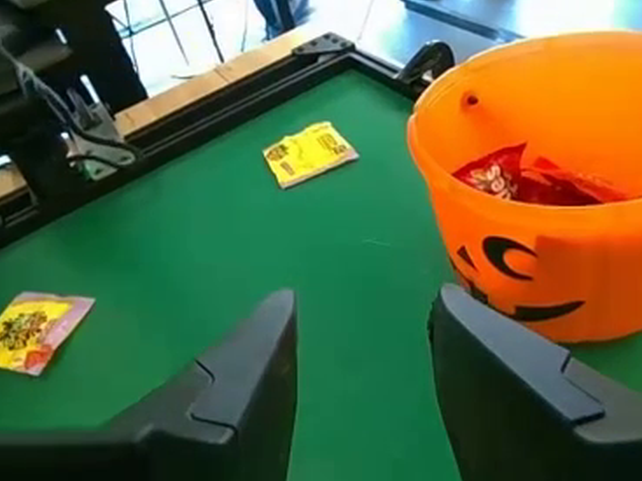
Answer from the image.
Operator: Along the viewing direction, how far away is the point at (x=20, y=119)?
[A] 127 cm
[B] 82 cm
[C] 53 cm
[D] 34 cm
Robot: [C]
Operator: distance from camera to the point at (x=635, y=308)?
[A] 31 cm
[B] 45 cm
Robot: [A]
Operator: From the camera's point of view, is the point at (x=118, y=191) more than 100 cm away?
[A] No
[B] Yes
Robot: [A]
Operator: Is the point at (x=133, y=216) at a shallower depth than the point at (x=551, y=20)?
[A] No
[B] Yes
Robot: [B]
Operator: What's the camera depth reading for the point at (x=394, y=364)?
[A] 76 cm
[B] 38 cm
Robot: [B]
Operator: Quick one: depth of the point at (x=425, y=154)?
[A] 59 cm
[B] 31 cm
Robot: [B]
